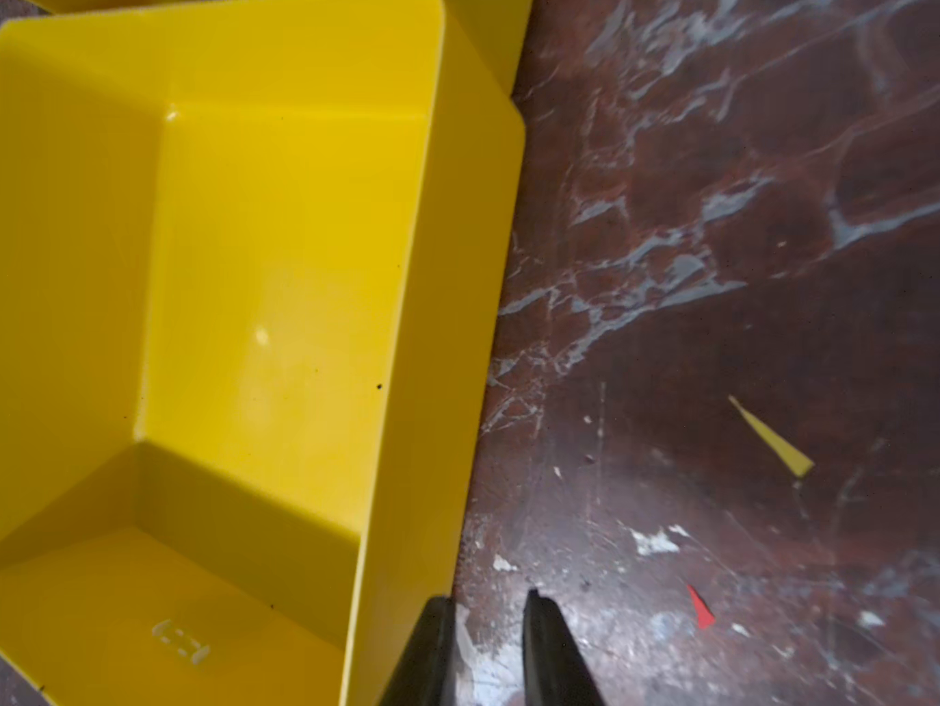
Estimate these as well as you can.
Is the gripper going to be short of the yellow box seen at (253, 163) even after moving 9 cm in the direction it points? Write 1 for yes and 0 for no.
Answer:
1
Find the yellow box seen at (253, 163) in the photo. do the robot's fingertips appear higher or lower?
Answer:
lower
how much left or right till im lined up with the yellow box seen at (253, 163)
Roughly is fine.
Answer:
left: 10 cm
